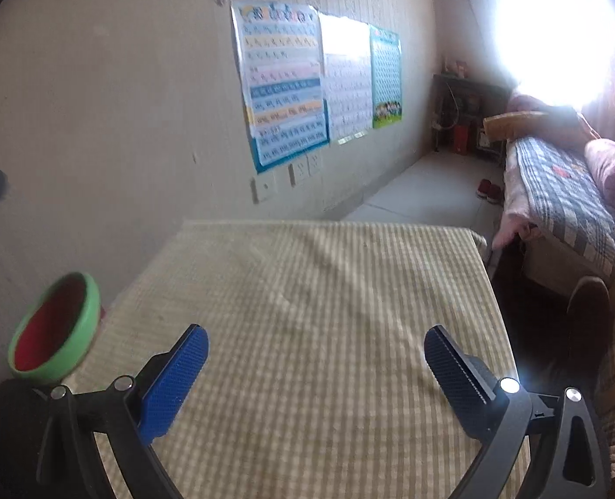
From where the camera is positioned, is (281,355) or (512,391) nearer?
(512,391)

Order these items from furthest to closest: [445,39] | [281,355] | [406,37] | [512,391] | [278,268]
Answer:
1. [445,39]
2. [406,37]
3. [278,268]
4. [281,355]
5. [512,391]

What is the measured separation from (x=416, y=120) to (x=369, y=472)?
2069 millimetres

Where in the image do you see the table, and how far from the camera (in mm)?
(324, 309), 312 mm

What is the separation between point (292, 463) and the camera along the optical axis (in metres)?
0.173

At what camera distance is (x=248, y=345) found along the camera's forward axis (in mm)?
278

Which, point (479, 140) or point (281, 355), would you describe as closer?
point (281, 355)

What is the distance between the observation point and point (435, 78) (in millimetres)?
1825

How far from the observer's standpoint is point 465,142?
1991mm

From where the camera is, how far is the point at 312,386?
0.234 meters

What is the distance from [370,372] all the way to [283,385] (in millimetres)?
86

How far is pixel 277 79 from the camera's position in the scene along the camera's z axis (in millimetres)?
749

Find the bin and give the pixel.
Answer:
[57, 326]

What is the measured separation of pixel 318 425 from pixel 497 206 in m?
1.625

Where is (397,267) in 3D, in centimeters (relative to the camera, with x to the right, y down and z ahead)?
(12.2, 2.4, 35.3)

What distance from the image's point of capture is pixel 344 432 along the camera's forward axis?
193 mm

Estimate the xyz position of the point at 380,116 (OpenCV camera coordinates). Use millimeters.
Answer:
(399, -741, 1320)

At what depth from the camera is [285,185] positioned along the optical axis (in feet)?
3.171

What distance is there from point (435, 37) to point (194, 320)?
2.663 meters
